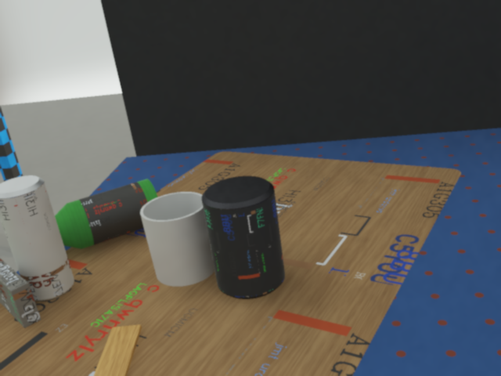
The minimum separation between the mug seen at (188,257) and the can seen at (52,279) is 4 inches.
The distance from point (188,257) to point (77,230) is 7 inches.
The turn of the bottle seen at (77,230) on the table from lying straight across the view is 28°.
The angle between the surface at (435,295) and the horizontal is 0°.
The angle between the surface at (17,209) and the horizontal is 90°.
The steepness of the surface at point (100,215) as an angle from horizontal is 61°.
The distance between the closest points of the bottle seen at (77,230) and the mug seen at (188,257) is 3 inches.
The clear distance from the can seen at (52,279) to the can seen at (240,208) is 7 inches.
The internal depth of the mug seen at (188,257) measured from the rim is 3 inches.
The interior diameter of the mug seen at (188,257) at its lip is 3 inches.
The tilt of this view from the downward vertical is 67°.
